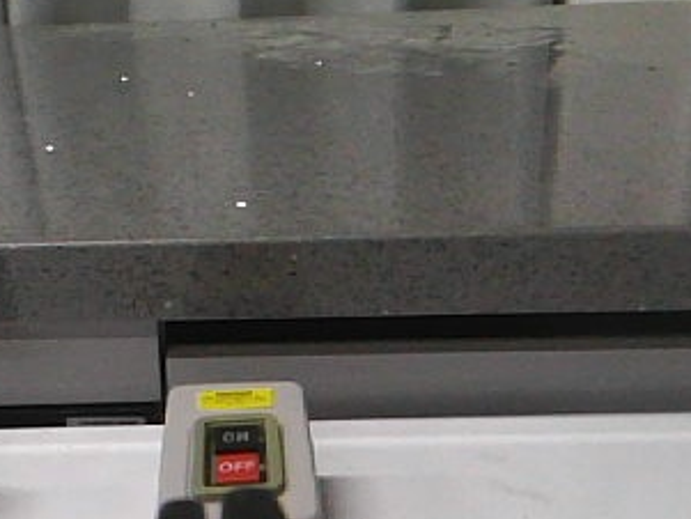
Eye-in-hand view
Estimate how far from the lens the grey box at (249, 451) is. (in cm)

approx. 41.6 cm

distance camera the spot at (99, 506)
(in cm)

approx. 47.2 cm

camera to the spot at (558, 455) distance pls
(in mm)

approx. 518 mm

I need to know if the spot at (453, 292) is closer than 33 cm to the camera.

nope

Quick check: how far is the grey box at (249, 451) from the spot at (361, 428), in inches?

approx. 5.1 in

